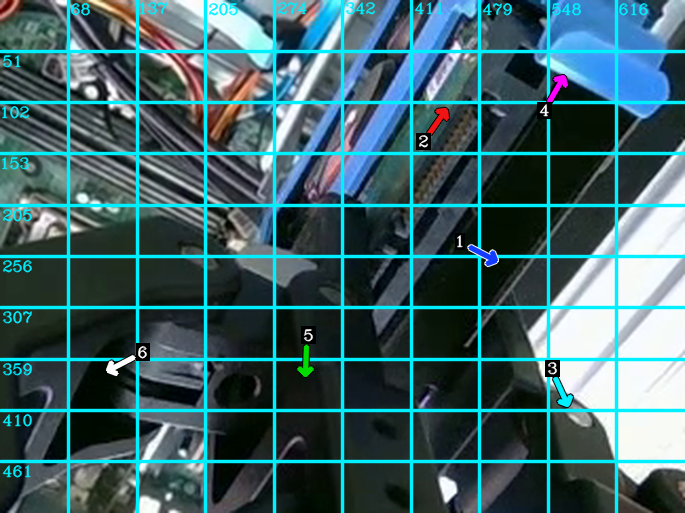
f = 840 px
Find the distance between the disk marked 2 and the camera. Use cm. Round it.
14

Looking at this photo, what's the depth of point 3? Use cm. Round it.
13

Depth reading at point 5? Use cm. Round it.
10

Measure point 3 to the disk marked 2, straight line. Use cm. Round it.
5

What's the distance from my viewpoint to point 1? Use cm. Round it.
14

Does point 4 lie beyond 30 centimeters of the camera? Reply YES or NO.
NO

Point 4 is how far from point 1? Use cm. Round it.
3

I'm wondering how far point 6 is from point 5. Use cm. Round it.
3

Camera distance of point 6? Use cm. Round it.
11

